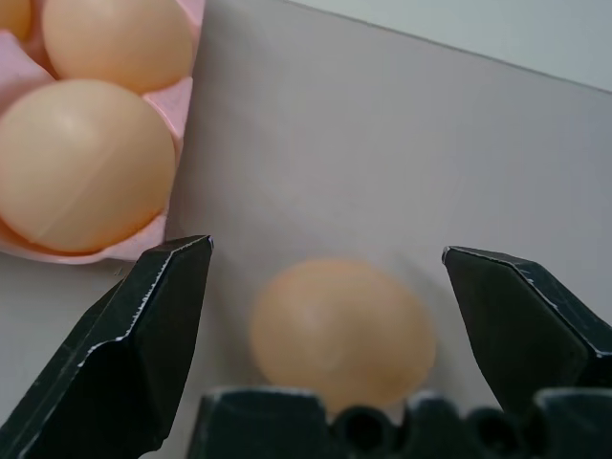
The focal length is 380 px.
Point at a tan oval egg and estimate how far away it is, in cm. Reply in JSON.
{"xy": [88, 150], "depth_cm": 8.4}
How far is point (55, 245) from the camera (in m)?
0.088
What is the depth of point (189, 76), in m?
0.124
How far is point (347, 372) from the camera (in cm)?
8.1
